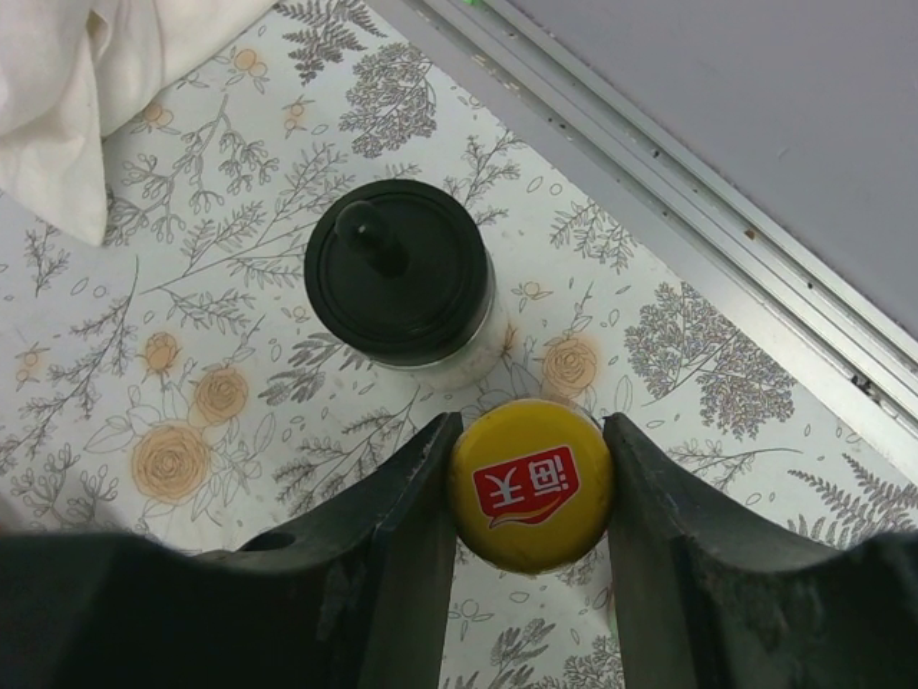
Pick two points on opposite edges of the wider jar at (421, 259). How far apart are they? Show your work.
True span ≈ 6.3 cm
Edge pixels: (375, 363), (450, 196)
Span in pixels = √((450 − 375)² + (363 − 196)²) = 183 px
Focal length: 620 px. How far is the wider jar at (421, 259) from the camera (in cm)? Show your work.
Depth = focal length × true span / span in pixels = 620 × 6.3 / 183 = 21.3 cm
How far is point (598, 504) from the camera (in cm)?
11.7
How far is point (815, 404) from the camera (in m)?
0.308
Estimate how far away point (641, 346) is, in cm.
31.3
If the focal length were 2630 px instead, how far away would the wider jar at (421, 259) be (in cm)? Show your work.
Depth = focal length × true span / span in pixels = 2630 × 6.3 / 183 = 90.5 cm
